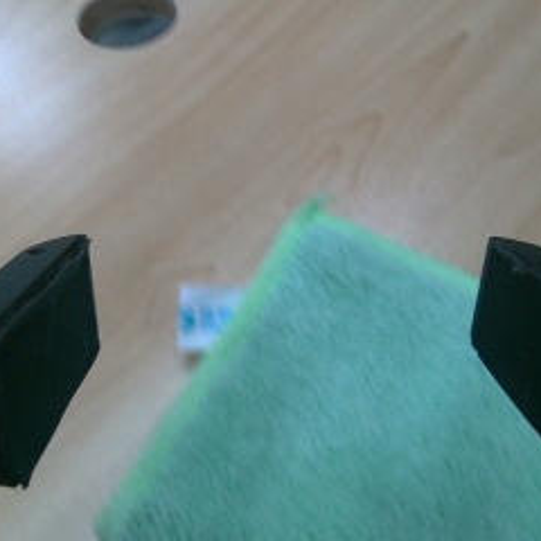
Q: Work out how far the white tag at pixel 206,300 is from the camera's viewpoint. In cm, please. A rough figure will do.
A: About 17cm.
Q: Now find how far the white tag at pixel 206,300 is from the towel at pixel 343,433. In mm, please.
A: About 62mm.
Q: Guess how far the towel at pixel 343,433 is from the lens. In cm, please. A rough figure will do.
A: About 15cm.
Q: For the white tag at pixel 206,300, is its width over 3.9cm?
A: No.
